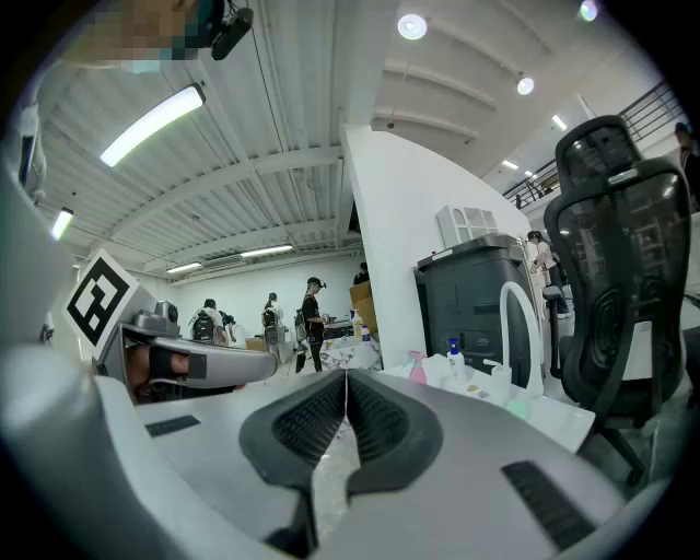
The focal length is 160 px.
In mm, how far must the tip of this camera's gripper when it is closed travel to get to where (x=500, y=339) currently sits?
818

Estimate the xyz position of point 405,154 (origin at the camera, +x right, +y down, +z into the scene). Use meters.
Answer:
(0.895, -2.126, 2.233)

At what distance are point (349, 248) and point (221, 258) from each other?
3308mm

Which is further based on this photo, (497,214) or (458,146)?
(458,146)

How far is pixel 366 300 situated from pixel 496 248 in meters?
1.439

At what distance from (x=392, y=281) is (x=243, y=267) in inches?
170.27

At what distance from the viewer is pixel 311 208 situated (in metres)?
2.754

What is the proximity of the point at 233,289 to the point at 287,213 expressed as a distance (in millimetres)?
2767

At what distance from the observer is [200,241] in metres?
2.801

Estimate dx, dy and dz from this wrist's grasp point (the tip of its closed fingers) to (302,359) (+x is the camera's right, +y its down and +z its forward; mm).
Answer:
(-666, 997, 2033)

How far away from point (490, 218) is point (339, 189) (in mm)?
2354

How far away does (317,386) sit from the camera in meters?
0.084

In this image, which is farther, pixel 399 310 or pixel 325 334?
pixel 325 334

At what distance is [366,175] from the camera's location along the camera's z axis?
1052mm

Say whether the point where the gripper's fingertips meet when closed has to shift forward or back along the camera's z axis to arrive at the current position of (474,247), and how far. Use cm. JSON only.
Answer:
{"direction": "forward", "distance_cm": 52.1}

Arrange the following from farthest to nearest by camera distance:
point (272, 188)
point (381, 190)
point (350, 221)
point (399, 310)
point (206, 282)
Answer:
point (206, 282), point (350, 221), point (272, 188), point (381, 190), point (399, 310)

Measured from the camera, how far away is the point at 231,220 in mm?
2491

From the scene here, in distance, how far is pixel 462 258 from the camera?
71.9 centimetres

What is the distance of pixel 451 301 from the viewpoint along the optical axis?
79.6cm

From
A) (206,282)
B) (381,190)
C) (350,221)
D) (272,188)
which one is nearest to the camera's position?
(381,190)

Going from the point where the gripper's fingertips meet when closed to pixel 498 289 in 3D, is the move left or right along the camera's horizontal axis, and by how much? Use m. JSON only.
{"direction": "right", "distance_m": 0.644}

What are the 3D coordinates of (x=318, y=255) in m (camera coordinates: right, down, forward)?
(-0.825, -0.742, 4.187)

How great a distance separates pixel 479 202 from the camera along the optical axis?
2.185 meters

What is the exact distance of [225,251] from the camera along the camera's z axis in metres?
3.483

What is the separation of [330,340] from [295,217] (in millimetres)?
2429

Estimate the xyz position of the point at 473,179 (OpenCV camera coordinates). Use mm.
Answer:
(2308, -1969, 2388)

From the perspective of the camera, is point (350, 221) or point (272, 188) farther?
point (350, 221)
